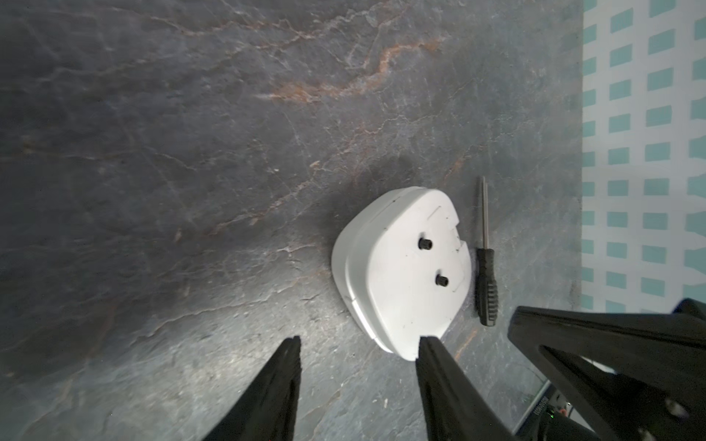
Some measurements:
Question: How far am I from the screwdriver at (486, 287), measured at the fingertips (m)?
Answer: about 0.206 m

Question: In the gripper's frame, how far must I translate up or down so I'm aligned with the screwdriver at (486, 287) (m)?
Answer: down by 0.088 m

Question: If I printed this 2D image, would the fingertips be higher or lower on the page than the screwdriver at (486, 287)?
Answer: lower

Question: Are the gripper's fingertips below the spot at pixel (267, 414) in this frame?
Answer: no

